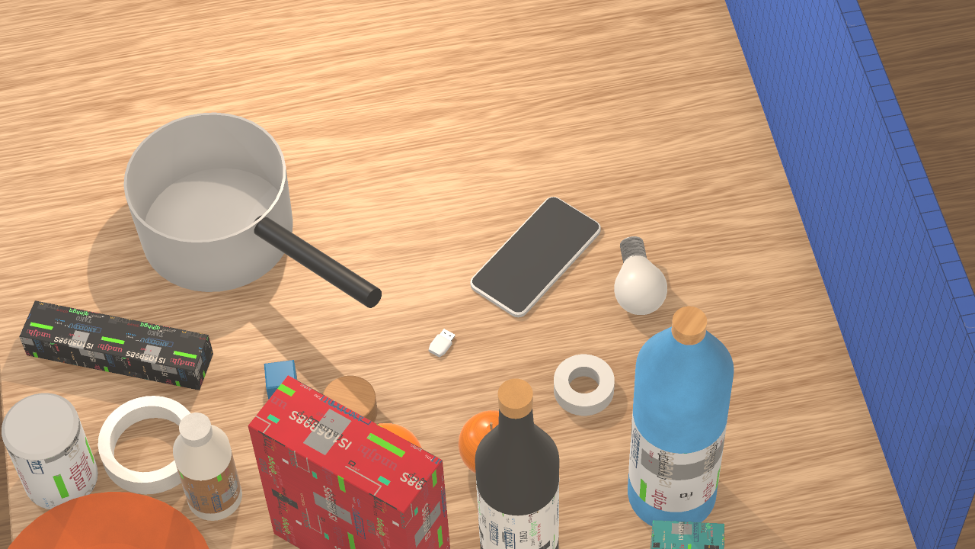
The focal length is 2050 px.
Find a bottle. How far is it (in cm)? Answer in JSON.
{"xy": [679, 421], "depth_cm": 183.5}
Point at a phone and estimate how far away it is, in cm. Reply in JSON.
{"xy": [535, 256], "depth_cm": 218.8}
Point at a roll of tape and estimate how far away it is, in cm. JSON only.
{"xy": [124, 422], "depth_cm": 208.1}
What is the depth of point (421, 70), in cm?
234.7
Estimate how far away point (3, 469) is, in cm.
315.1
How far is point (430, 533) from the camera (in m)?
1.886
